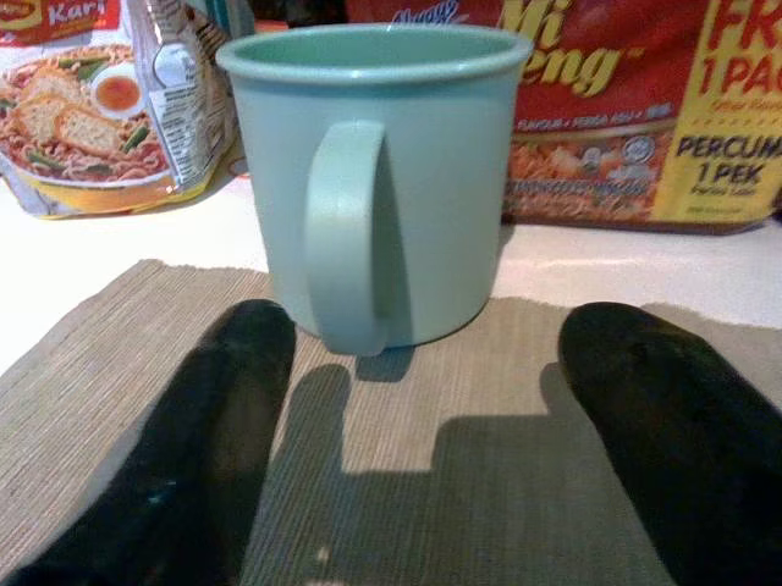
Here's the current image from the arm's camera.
(1) How wide does the mug measure?
Solution: 6.7cm
(2) What's the camera depth reading for the mug?
Solution: 9.8cm
